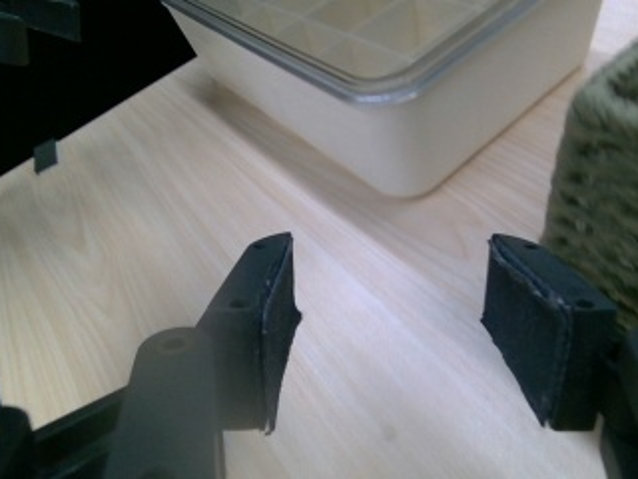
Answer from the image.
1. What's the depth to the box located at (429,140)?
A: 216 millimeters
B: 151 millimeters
A
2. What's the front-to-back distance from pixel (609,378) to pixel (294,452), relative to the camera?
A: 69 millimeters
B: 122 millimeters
B
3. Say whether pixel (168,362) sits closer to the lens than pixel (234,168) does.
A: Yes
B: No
A
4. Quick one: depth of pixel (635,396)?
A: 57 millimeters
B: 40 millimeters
A
